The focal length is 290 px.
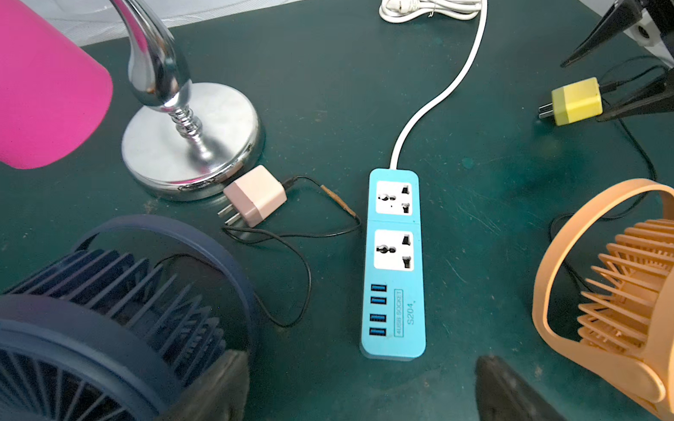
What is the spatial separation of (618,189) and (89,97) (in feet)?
1.172

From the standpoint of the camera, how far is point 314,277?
0.265 metres

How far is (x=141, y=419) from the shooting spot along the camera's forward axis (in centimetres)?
13.9

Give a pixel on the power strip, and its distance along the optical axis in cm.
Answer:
(393, 264), 23.4 cm

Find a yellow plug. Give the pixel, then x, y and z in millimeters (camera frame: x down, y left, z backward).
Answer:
(575, 100), at (-112, -262, -291)

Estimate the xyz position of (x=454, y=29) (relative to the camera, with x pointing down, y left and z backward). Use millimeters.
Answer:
(-259, -181, -422)

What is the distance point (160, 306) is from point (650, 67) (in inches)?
24.86

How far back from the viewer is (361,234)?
11.09 inches

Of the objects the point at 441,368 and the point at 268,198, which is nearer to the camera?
the point at 441,368

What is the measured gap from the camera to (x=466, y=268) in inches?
10.23

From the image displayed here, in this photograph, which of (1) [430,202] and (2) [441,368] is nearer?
(2) [441,368]

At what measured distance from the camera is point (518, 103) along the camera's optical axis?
349 mm

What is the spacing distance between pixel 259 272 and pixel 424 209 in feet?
0.556

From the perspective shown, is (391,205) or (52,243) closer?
(391,205)

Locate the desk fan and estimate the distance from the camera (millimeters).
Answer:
(65, 358), 133 millimeters

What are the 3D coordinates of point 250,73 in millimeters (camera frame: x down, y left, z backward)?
(-170, 112, -394)

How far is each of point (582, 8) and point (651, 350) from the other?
1.744 feet

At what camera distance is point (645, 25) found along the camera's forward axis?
222mm

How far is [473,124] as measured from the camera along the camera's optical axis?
1.106ft

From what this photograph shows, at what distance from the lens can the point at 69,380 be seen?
0.459ft
